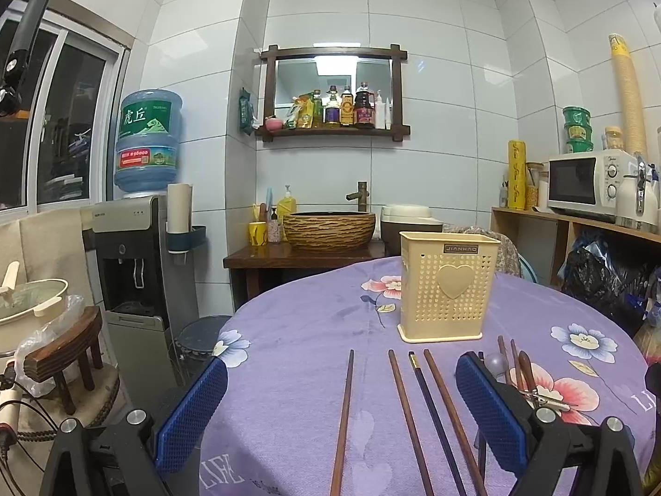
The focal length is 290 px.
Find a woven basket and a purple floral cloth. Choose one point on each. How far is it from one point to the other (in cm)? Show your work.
Woven basket: at (321, 232), depth: about 102.6 cm
Purple floral cloth: at (269, 438), depth: about 22.5 cm
Gap across the image: about 30.3 cm
Depth gap = 102.6 - 22.5 = 80.1 cm
Total distance = sqrt(gap across the image^2 + depth gap^2) = sqrt(30.3^2 + 80.1^2) = 85.6 cm
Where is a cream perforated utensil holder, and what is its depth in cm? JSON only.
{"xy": [447, 270], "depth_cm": 37.2}
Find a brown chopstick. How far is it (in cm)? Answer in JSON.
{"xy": [393, 360], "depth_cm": 35.4}
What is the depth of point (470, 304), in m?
0.390
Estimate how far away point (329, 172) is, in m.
1.376
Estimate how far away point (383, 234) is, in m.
1.035
